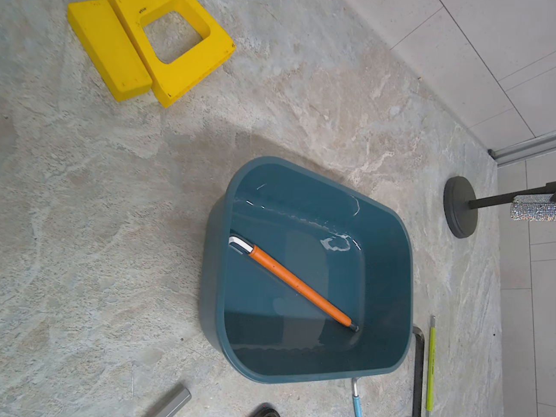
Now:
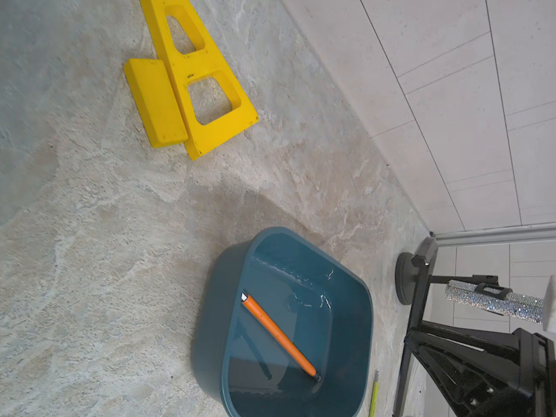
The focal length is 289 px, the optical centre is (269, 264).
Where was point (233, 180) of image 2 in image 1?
[219, 123]
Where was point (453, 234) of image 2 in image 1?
[519, 146]
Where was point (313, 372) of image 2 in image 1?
[348, 322]
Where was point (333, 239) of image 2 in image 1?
[355, 173]
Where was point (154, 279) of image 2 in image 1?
[145, 241]
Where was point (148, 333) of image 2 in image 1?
[148, 297]
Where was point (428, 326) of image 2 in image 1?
moved
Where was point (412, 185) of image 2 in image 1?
[454, 96]
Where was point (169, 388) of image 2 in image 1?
[181, 350]
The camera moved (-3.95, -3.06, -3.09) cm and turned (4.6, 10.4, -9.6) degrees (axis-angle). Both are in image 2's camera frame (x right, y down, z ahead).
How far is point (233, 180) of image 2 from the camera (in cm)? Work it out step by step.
In image 1: (219, 123)
Lens distortion: small, but non-square pixels can throw off triangulation
Estimated depth ≈ 30.1 cm
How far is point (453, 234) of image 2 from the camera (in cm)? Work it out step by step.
In image 1: (519, 146)
Lens distortion: small, but non-square pixels can throw off triangulation
Estimated depth ≈ 81.8 cm
